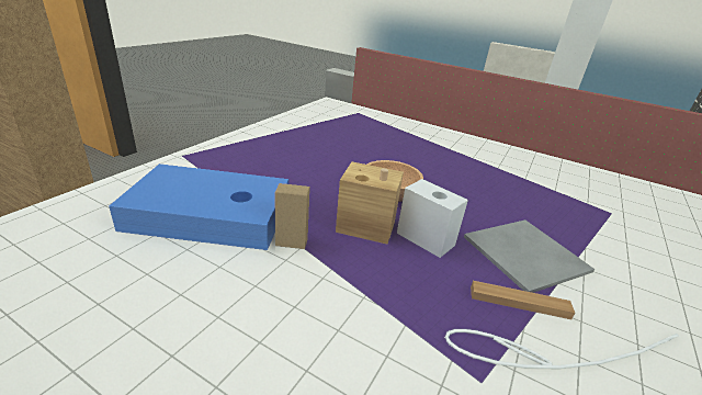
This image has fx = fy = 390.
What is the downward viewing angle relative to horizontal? 30°
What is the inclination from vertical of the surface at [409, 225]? 0°
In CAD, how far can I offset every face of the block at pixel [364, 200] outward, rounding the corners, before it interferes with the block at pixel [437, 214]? 0.7 cm
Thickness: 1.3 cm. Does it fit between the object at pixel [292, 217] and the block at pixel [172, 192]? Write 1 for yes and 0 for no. 0
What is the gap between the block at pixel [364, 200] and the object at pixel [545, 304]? 10.7 cm
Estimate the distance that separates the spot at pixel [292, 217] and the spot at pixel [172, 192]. 15.5 cm
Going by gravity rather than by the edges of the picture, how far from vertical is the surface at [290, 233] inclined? 0°
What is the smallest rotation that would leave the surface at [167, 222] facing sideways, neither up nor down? 0°
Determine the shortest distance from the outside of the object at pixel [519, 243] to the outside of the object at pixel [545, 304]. 0.7 cm
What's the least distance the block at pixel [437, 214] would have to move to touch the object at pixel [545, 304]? 5.3 cm
